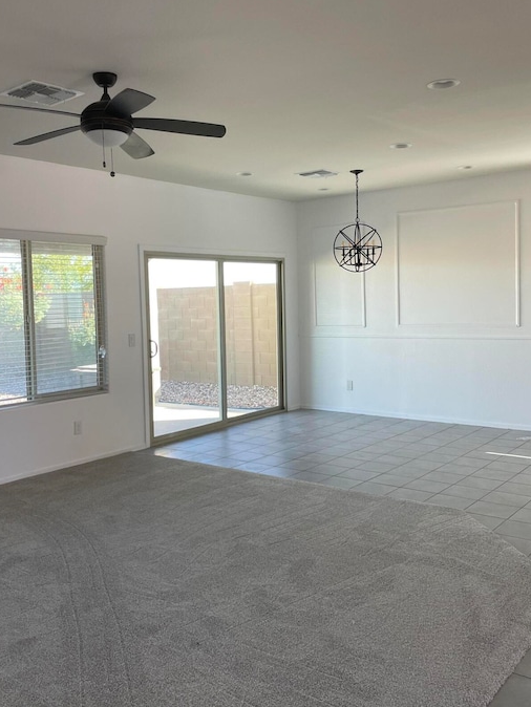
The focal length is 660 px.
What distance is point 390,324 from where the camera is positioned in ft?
25.0

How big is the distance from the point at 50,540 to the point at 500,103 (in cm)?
388

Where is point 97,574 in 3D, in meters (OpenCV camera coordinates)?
(-0.87, 1.14, 3.43)

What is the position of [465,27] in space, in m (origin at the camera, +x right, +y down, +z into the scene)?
(0.91, -1.48, 2.95)

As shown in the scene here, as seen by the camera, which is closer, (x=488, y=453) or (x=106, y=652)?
(x=106, y=652)

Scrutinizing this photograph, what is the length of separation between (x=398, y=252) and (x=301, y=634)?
5.41m

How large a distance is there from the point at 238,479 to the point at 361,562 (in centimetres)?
181

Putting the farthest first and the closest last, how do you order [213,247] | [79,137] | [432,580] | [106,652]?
[213,247]
[79,137]
[432,580]
[106,652]

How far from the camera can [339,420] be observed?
7.61 meters

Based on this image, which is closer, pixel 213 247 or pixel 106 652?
pixel 106 652

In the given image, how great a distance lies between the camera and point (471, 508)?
4.36 metres

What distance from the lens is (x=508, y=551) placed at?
142 inches

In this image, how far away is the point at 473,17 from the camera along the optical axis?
2.85 meters

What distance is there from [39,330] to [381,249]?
157 inches

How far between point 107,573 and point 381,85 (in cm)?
307

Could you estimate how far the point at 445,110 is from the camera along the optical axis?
4.30 m

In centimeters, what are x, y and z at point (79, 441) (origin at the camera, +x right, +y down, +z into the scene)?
(-164, 77, 581)

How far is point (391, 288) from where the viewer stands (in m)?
7.58

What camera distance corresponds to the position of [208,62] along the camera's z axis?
10.7 ft

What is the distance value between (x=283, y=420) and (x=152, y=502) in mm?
3296

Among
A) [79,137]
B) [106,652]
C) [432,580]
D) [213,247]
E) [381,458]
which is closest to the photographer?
[106,652]

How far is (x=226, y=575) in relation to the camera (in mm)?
3370
